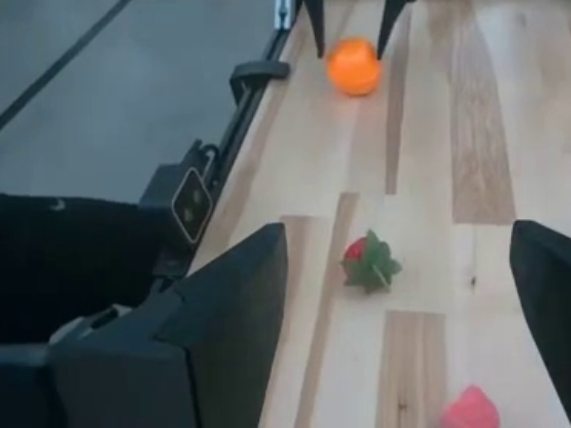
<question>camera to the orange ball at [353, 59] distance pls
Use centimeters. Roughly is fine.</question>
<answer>I'd estimate 47 centimeters.</answer>
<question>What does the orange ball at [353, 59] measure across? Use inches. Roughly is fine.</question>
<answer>That'd be about 2 inches.</answer>
